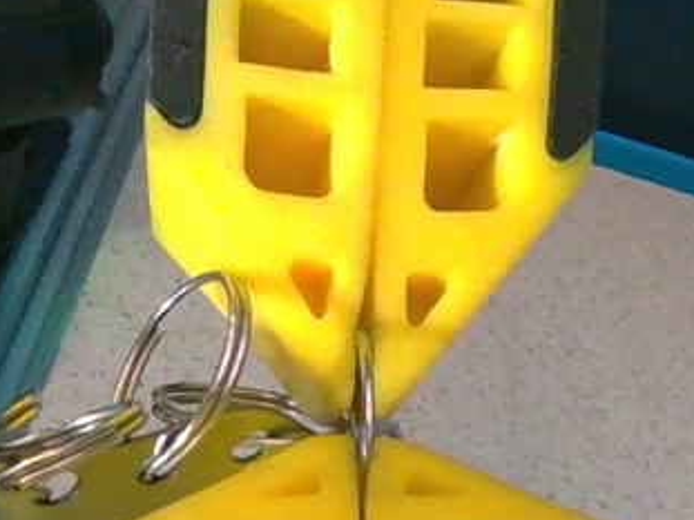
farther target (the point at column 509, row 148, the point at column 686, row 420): the point at column 686, row 420
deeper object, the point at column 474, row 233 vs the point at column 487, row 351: the point at column 487, row 351
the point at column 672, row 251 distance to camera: 608 millimetres
